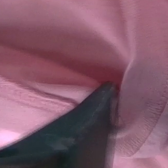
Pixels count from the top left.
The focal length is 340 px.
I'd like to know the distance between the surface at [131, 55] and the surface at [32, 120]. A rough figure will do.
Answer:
5 cm.
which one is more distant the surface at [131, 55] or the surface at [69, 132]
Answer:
The surface at [131, 55].
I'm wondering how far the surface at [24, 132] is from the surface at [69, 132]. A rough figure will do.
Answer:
6 cm.
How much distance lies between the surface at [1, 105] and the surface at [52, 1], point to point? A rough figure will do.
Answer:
5 cm.
